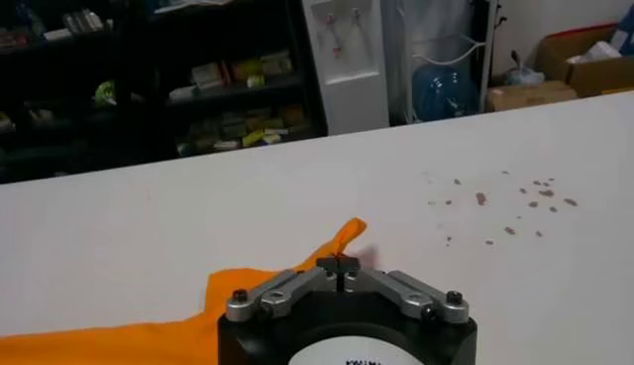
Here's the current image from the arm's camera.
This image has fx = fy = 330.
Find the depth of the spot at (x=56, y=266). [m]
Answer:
0.349
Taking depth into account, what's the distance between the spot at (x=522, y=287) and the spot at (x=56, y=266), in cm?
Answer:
44.7
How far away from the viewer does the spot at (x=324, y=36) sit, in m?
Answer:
1.330
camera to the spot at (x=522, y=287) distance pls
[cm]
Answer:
22.9
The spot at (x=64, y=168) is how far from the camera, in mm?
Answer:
1012
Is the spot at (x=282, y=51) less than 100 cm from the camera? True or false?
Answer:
false
